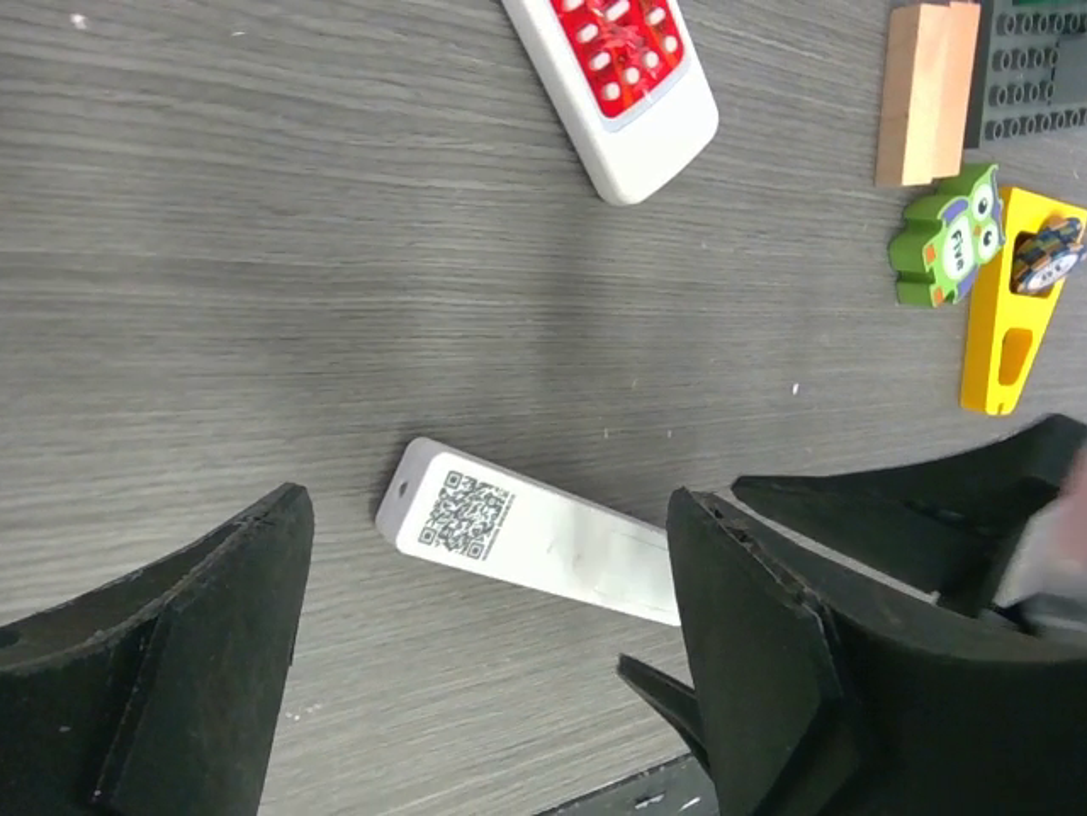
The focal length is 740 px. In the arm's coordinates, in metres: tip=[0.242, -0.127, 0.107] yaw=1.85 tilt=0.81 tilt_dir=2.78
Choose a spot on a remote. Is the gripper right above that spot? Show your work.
Remote: at (608, 46)
Going straight down, the gripper lands at: (337, 403)
Error right in the image ~ 0.087 m
Error up in the image ~ 0.108 m
Image right, in the arm's axes = (cos(yaw), sin(yaw)) = (cos(1.85), sin(1.85)) = (-0.276, 0.961)
Image up, in the arm's axes = (-sin(yaw), cos(yaw)) = (-0.961, -0.276)
Move = error right * image right + error up * image up = 0.087 * (-0.276, 0.961) + 0.108 * (-0.961, -0.276) = (-0.128, 0.054) m
Goal = tip + move = (0.242, -0.127) + (-0.128, 0.054) = (0.114, -0.073) m
Length of the move = sqrt((-0.128)**2 + 0.054**2) = 0.139 m
Lined up (within 0.02 m)? 0.139 >= 0.02, so no
